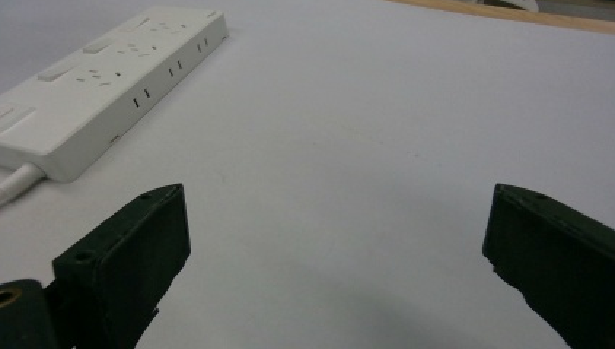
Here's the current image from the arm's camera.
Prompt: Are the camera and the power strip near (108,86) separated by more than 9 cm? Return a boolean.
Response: true

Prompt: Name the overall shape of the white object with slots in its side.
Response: A long rectangular box

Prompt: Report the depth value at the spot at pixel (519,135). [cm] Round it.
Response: approx. 20 cm

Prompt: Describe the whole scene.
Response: A white power strip with a cord lies at the upper left of a pale, mostly empty surface. Two dark gripper fingers reach in from the lower left and lower right, with nothing held between them. A light brown edge runs along the top right of the view.

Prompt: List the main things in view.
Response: White power strip with a cord, pale tabletop, two dark gripper fingers

